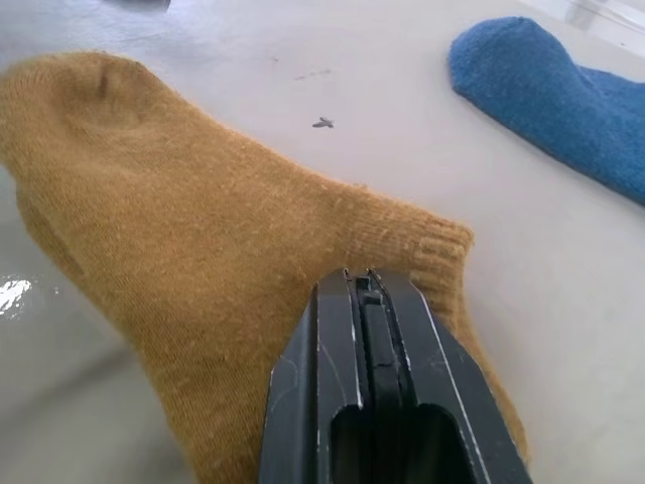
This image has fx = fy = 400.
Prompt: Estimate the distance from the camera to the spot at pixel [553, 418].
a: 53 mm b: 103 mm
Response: b

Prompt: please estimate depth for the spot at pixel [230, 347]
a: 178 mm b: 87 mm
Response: b

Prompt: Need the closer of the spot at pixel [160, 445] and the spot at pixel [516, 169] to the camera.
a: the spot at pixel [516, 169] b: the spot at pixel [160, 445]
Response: b

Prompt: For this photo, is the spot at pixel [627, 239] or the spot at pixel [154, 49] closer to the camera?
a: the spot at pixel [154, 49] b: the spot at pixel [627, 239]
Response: b

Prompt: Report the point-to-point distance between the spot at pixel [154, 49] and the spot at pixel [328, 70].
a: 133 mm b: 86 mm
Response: b

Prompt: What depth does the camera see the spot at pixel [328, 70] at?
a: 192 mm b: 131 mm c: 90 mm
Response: a

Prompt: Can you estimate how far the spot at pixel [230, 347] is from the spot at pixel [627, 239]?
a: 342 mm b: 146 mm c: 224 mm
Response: b

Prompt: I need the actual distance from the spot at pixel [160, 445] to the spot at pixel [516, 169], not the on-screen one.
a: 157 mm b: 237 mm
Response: a

